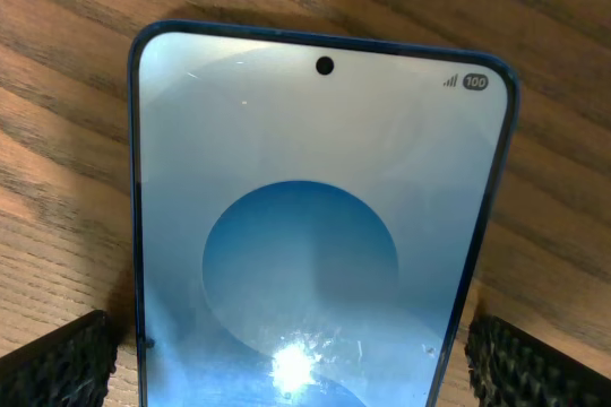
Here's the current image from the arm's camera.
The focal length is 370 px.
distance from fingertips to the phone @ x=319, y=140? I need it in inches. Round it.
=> 2 inches.
